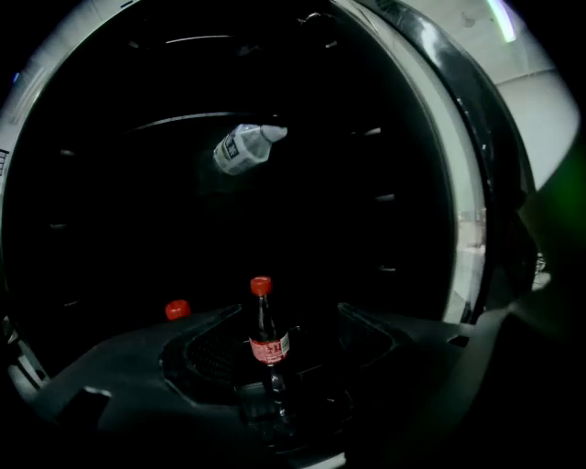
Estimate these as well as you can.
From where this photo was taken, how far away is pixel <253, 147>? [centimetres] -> 16.7 centimetres
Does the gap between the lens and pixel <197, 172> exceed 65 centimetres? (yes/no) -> No
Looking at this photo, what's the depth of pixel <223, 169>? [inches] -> 7.9 inches
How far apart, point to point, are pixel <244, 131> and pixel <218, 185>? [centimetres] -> 16.7 centimetres
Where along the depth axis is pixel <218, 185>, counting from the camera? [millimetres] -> 285 millimetres
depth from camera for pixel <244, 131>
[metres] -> 0.157 metres
